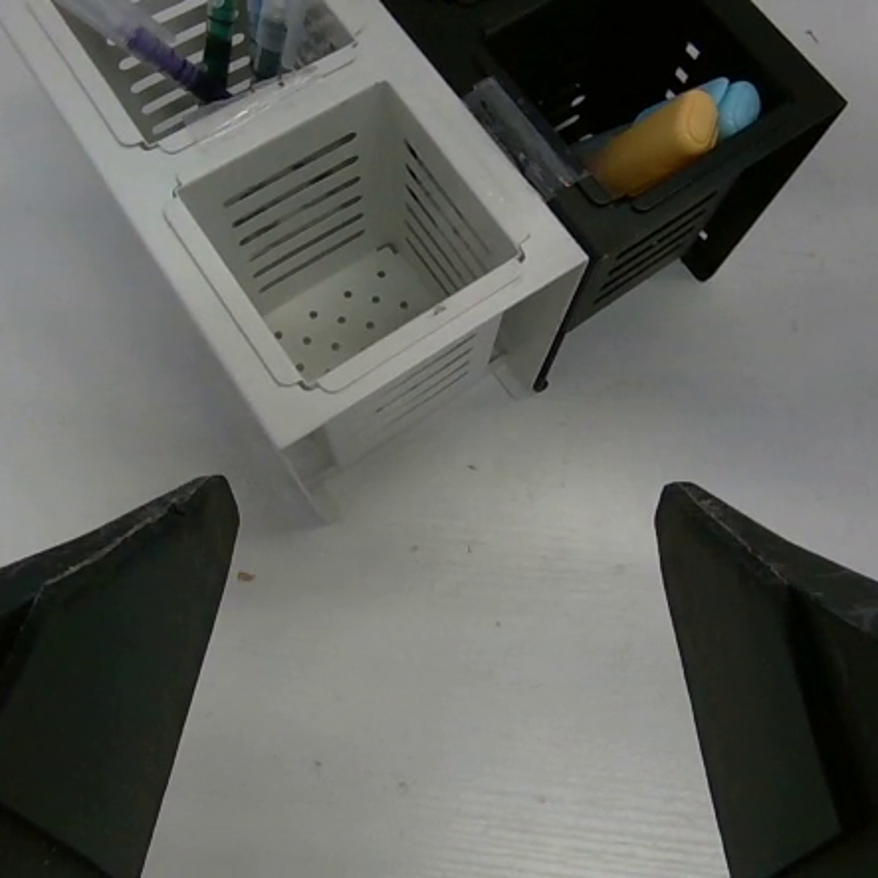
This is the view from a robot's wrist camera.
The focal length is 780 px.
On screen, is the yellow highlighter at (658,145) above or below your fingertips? The yellow highlighter at (658,145) appears above the fingertips in the picture.
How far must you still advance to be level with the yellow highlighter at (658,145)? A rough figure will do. Estimated 144 mm.
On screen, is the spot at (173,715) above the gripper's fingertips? No.
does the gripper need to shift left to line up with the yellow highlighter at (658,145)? No.
